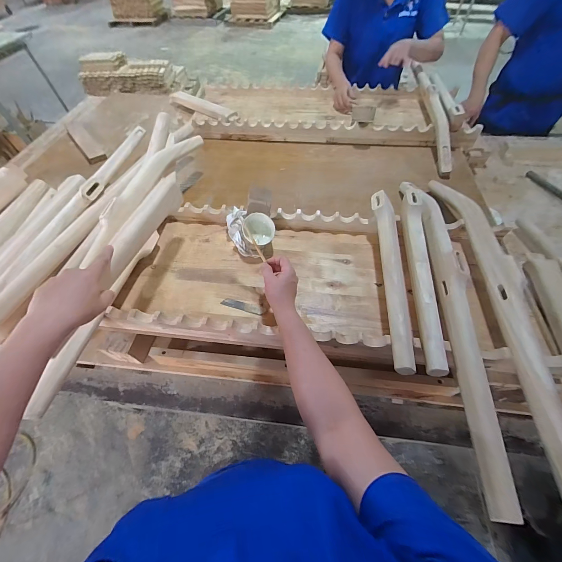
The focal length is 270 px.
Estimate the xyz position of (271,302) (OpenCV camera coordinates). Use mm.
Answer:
(-17, 40, 502)

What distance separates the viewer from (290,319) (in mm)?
481

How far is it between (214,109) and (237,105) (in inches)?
4.33

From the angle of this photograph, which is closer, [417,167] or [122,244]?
[122,244]

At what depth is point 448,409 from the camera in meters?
0.62

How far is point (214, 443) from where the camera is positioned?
1247 millimetres

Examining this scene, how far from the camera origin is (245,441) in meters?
1.25

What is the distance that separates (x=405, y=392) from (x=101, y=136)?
1323 mm

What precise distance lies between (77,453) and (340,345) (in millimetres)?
1437

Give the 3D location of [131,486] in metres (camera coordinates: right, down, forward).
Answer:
(-0.648, 0.890, 1.168)

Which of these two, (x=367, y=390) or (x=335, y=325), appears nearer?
(x=335, y=325)

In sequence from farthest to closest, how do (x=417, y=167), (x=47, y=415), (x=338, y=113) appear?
1. (x=47, y=415)
2. (x=338, y=113)
3. (x=417, y=167)

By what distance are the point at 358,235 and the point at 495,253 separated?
0.929 ft

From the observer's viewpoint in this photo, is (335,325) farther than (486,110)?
No

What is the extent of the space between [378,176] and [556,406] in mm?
717

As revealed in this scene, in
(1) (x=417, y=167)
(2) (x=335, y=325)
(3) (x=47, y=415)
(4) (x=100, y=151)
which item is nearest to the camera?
(2) (x=335, y=325)

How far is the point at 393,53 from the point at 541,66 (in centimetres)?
58.6

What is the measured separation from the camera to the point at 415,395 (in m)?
0.62

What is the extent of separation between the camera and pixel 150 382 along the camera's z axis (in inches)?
27.41

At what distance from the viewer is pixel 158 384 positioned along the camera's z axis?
2.275 ft

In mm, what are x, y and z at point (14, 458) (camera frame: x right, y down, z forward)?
(-1180, 785, 1196)

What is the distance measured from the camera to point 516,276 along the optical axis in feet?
1.67

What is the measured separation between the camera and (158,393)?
67.6cm
